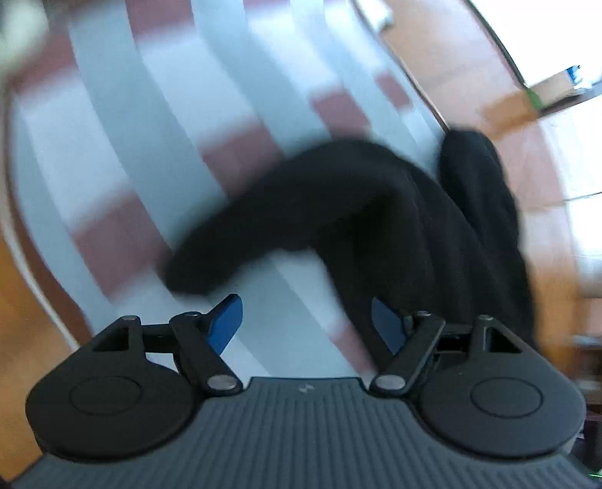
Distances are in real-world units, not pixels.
The estimated distance from pixel <129, 422> to pixel <132, 256> is 0.18 m.
The photo places pixel <319, 337> at a depth of 0.26 m.
Pixel <104, 260> sits 0.19 m from the camera.
From where the picture was taken, pixel <316, 244> is about 0.27 m away.
Of pixel <129, 422> and pixel <512, 260>, the more distant from the viewpoint is pixel <512, 260>.
